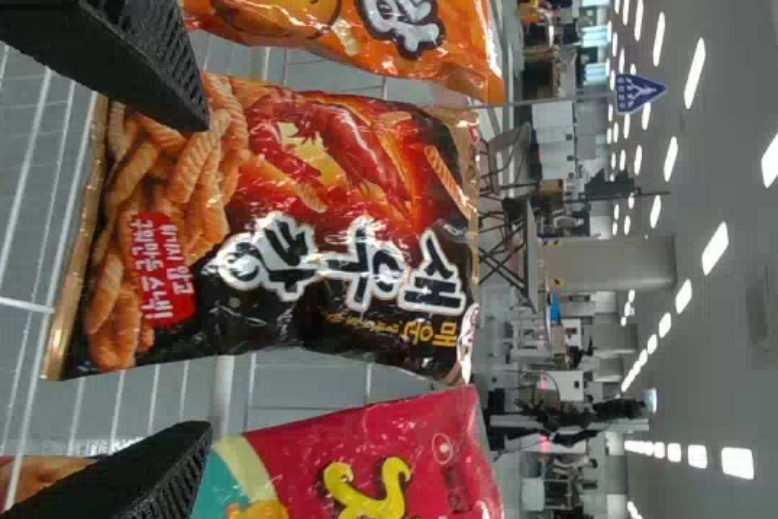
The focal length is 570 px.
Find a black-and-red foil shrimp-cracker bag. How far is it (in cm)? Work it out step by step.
Location: (312, 222)
Edge pixels: (81, 225), (476, 228)
Size in pixels = √((476 - 81)² + (228 - 225)²) = 395 px
True size ≈ 19.7 cm
Distance = focal length · true size / size in pixels = 570 · 19.7 / 395 = 28.4 cm
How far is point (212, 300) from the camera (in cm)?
25.7
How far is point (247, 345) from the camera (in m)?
0.269
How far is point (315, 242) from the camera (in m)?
0.276
